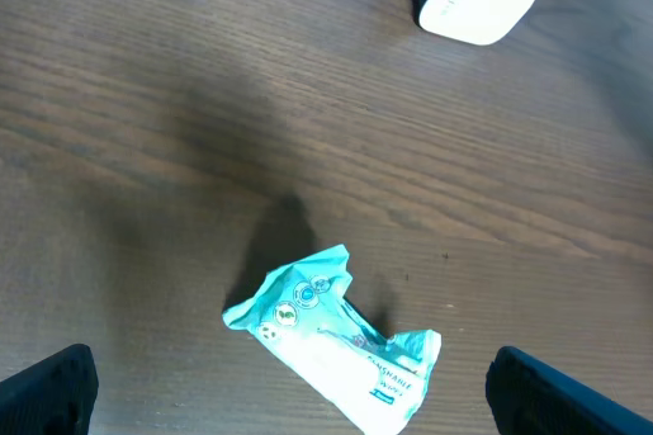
1. How deep is the teal packet near (367, 369) relative to the fingertips, in the gripper's pointing direction? Answer in a sentence.
The teal packet near (367, 369) lies ahead of the gripper tips, along the gripper axis, by 8.6 cm.
2. vertical offset of the teal packet near (367, 369) from the tool axis in the tool frame? Answer in a sentence.
The gripper's vertical error to the teal packet near (367, 369), expressed in its own frame, is 8.8 cm down.
3. For alignment with the teal packet near (367, 369), what lateral step should the arm take? Answer in a sentence.
Lining my fingers up with the teal packet near (367, 369) takes a sideways move of 4.0 cm to the right.
